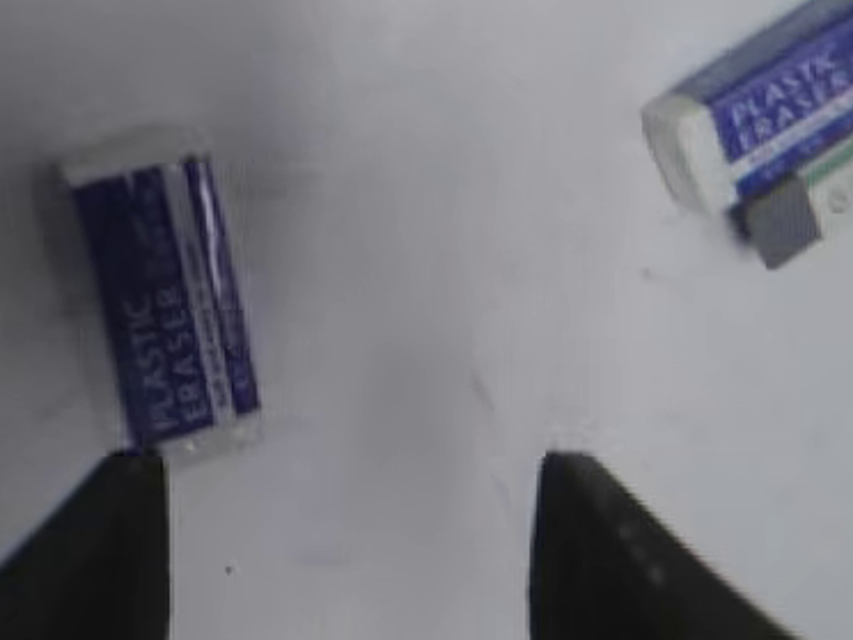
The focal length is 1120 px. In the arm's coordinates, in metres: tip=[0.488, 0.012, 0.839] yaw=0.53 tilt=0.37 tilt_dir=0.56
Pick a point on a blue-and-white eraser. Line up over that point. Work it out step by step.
Blue-and-white eraser: at (796, 88)
Where the gripper would land: (219, 357)
Error right in the image ≈ 0.099 m
Error up in the image ≈ 0.032 m
Image right, in the arm's axes = (cos(yaw), sin(yaw)) = (cos(0.53), sin(0.53)) = (0.863, 0.506)
Image up, in the arm's axes = (-sin(yaw), cos(yaw)) = (-0.506, 0.863)
Move = error right * image right + error up * image up = 0.099 * (0.863, 0.506) + 0.032 * (-0.506, 0.863) = (0.069, 0.078) m
Target = tip + move = (0.488, 0.012) + (0.069, 0.078) = (0.557, 0.090) m
Length of the move = sqrt(0.069^2 + 0.078^2) = 0.104 m
Already lined up (within 0.02 m)? 0.104 >= 0.02, so no
